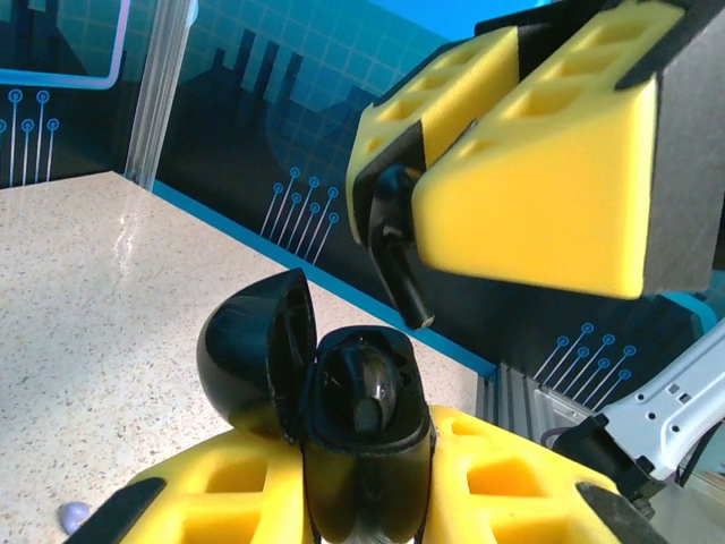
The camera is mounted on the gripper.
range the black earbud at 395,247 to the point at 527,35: 0.069m
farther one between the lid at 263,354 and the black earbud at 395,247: the black earbud
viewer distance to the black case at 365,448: 0.062m
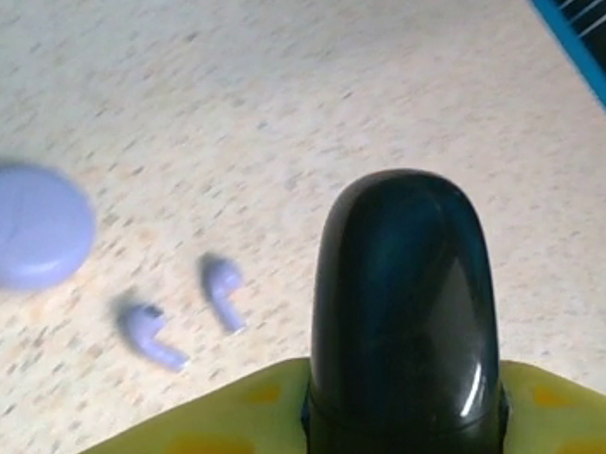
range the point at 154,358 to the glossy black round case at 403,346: 0.231m
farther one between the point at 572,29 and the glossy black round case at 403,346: the point at 572,29
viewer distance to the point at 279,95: 0.382m
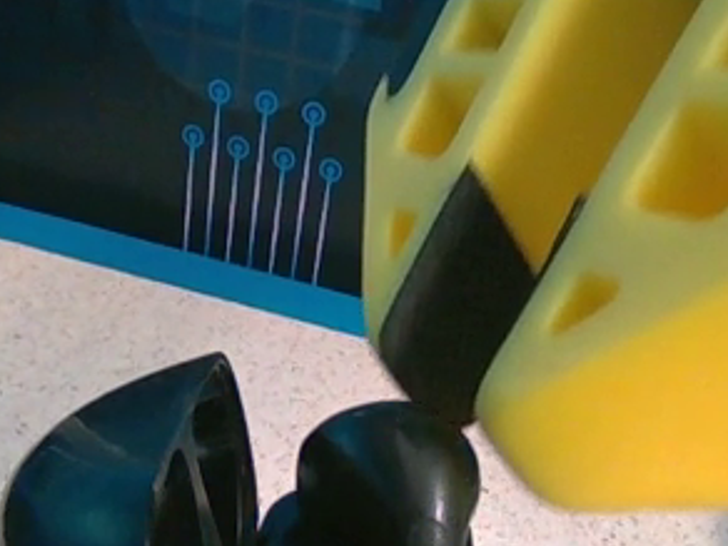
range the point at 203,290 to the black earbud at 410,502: 0.682m
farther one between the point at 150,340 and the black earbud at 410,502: the point at 150,340
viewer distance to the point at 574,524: 0.549m
